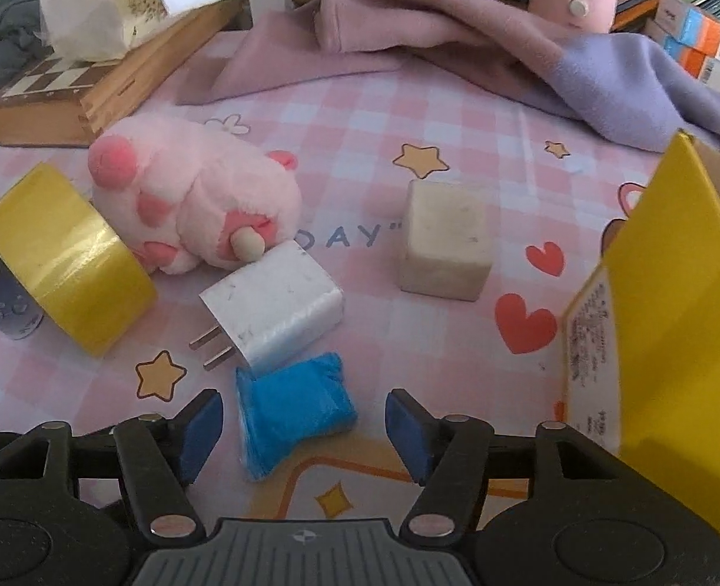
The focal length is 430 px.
Where along the depth axis is the larger white charger block near (275, 305), counting from the camera? Report lengths in cm. Leave out the unit.
=> 17.8
Locate the crumpled blue packet and estimate the distance from the camera (cm).
=> (294, 412), 16.0 cm
Locate a pink checked tablecloth with one point.
=> (364, 137)
Less than 7 cm from the camera: is that where the yellow tape roll is?
=> no
camera to pixel (183, 170) distance pls
Report lengths in cm. Leave out the unit.
=> 17.0
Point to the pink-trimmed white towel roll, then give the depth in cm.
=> can't see any pink-trimmed white towel roll
